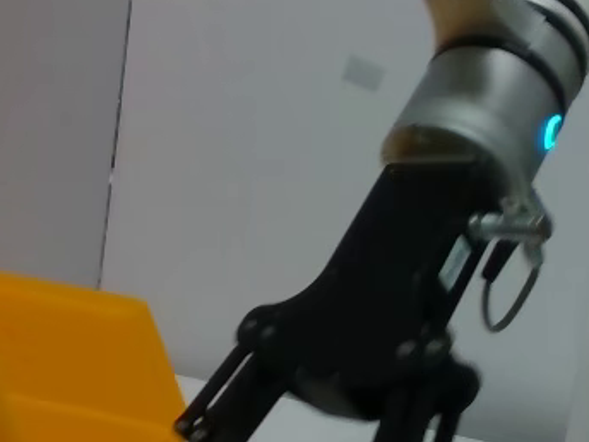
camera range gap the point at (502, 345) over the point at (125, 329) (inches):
11.0
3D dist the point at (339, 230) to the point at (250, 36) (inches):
6.7
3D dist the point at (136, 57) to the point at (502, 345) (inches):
14.8
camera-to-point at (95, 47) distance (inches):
32.3
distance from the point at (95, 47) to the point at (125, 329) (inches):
14.1
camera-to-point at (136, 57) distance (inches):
34.1
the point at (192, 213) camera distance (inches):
33.8
